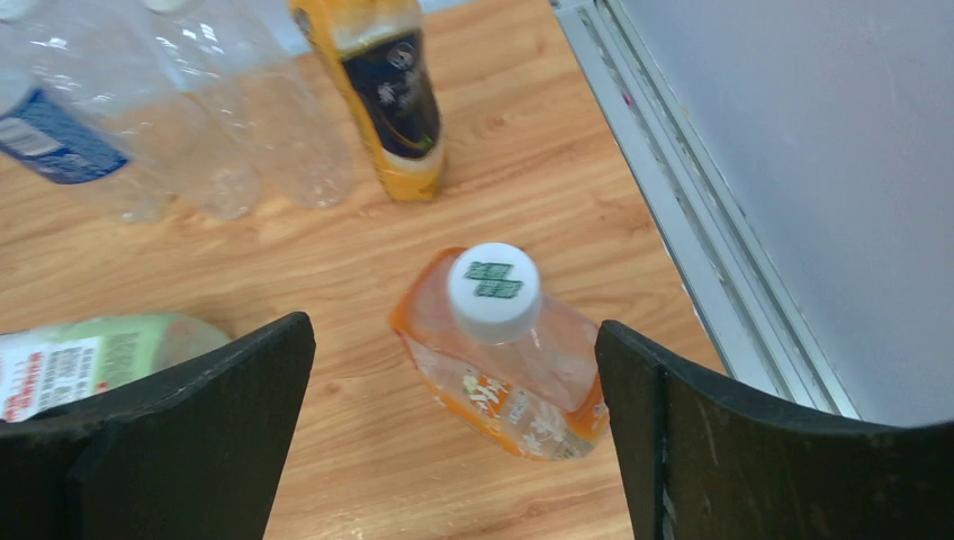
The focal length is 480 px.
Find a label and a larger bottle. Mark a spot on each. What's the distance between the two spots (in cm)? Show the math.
Label: at (386, 70), depth ≈ 26.8 cm
Larger bottle: at (93, 64), depth ≈ 27.4 cm
Gap across the image ≈ 17.0 cm
Depth gap = 27.4 − 26.8 = 0.6 cm
Straight-line distance = √(gap across the image² + depth gap²) = √(17.0² + 0.6²) = 17.0 cm
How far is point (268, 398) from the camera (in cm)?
11.6
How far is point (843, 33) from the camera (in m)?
0.26
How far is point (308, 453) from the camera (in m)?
0.33
